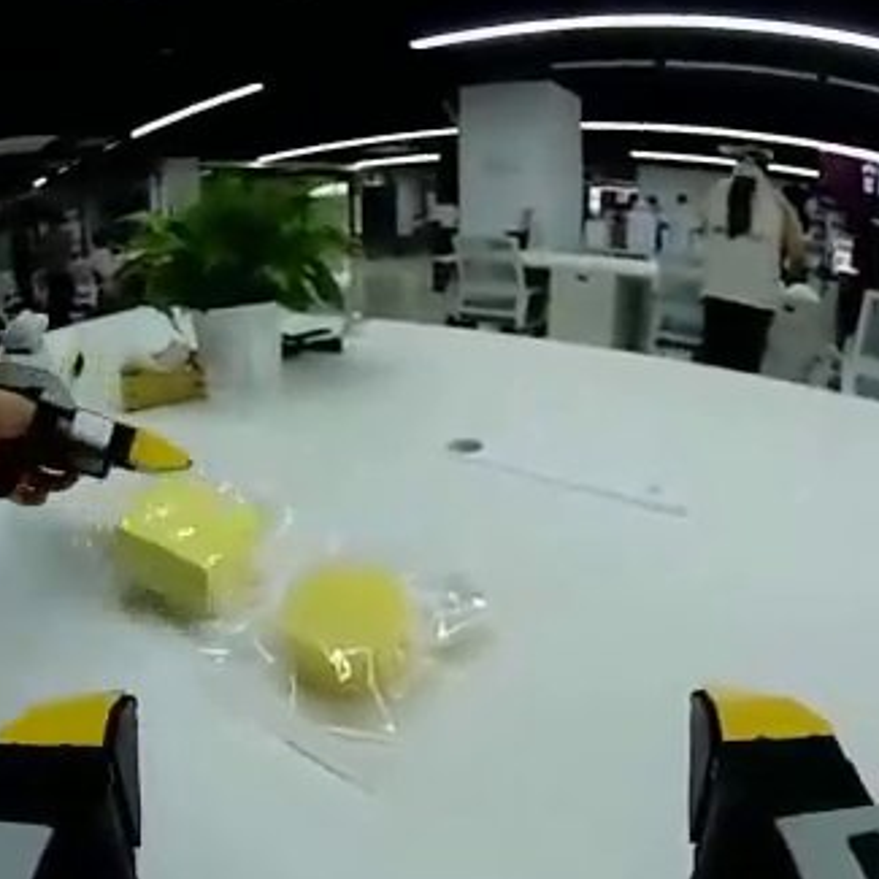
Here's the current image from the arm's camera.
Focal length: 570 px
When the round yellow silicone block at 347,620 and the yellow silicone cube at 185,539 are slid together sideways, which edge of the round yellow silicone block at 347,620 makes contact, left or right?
Left
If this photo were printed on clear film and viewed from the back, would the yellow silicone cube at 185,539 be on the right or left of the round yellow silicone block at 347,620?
Right
